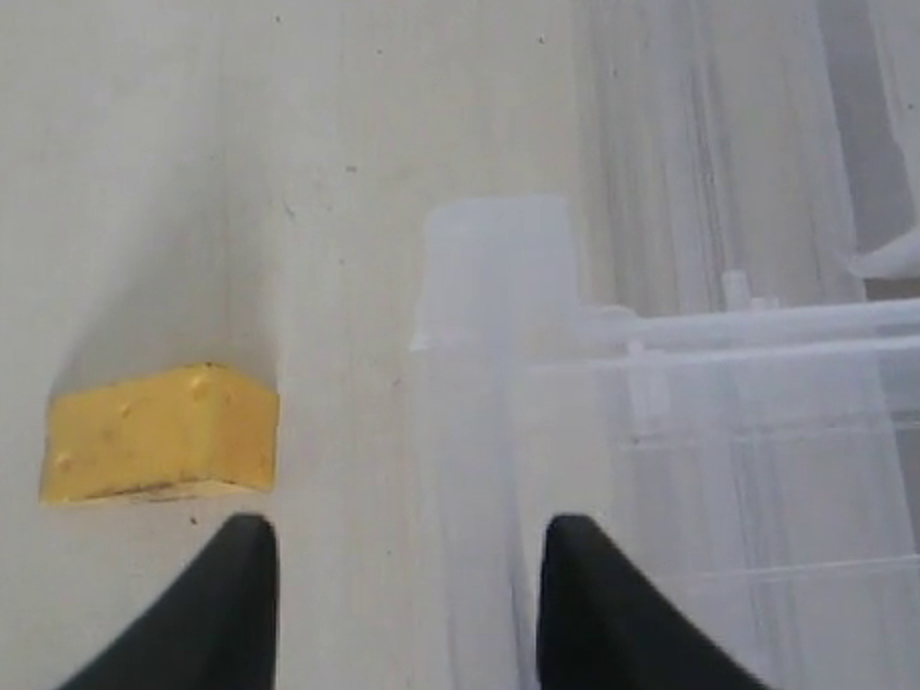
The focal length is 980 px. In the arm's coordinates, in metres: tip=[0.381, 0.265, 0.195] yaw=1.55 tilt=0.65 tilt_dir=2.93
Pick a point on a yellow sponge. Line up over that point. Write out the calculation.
Yellow sponge: at (191, 431)
Where the gripper would land: (315, 597)
Offset right in the image ≈ -0.040 m
Offset up in the image ≈ 0.045 m
Image right, in the arm's axes = (cos(yaw), sin(yaw)) = (cos(1.55), sin(1.55)) = (0.021, 1.000)
Image up, in the arm's axes = (-sin(yaw), cos(yaw)) = (-1.000, 0.021)
Move = offset right × image right + offset up × image up = -0.040 × (0.021, 1.000) + 0.045 × (-1.000, 0.021) = (-0.046, -0.039) m
New position = tip + move = (0.381, 0.265) + (-0.046, -0.039) = (0.335, 0.226) m
Length of the move = √((-0.046)² + (-0.039)²) = 0.060 m
Lined up to begin with (within 0.02 m)? 0.060 ≥ 0.02, so no
